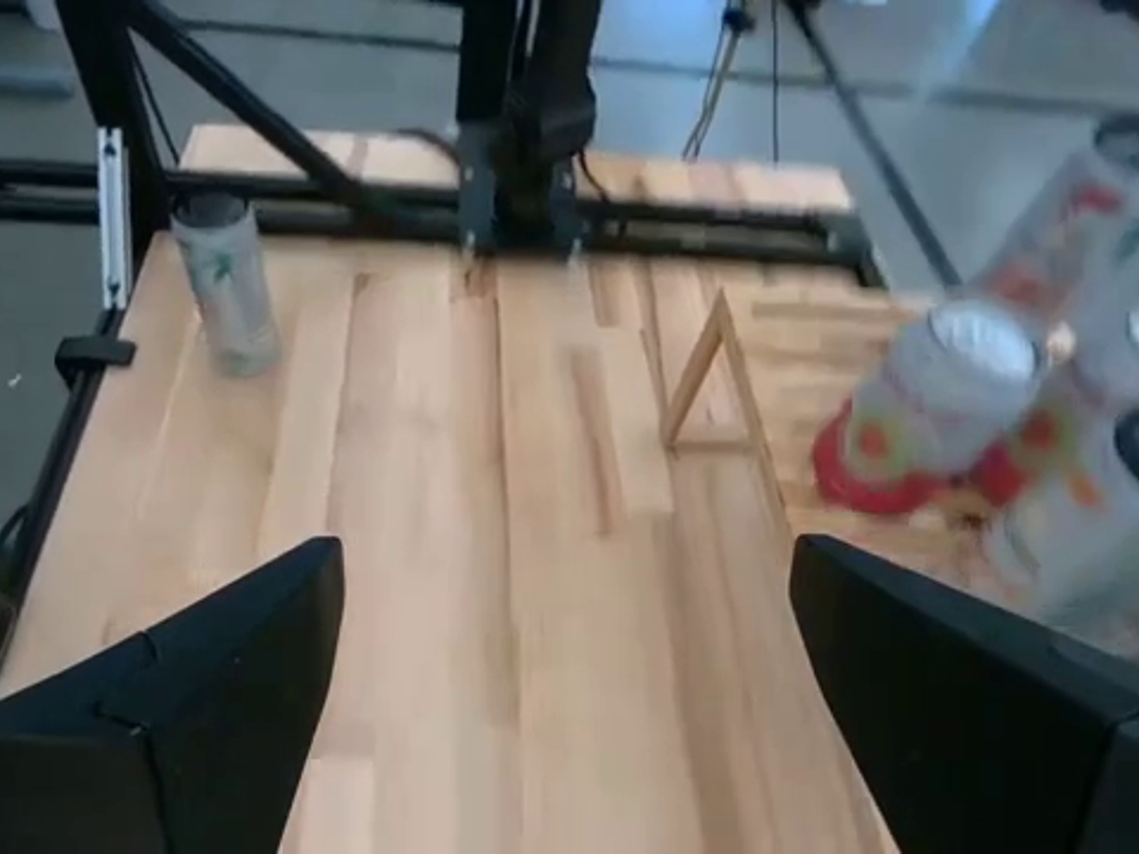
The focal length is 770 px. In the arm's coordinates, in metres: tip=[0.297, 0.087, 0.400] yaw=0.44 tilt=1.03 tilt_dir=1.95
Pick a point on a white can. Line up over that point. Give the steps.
White can: pixel (1092, 217)
Where the gripper would land: below the image
Offset right in the image ≈ 0.302 m
Offset up in the image ≈ 0.272 m
Image right, in the arm's axes = (cos(yaw), sin(yaw)) = (cos(0.44), sin(0.44)) = (0.905, 0.426)
Image up, in the arm's axes = (-sin(yaw), cos(yaw)) = (-0.426, 0.905)
Move = offset right * image right + offset up * image up = 0.302 * (0.905, 0.426) + 0.272 * (-0.426, 0.905) = (0.157, 0.375) m
Target = tip + move = (0.297, 0.087) + (0.157, 0.375) = (0.454, 0.462) m
Distance to move = sqrt(0.157^2 + 0.375^2) = 0.407 m
Lined up to begin with (within 0.02 m)? 0.407 >= 0.02, so no
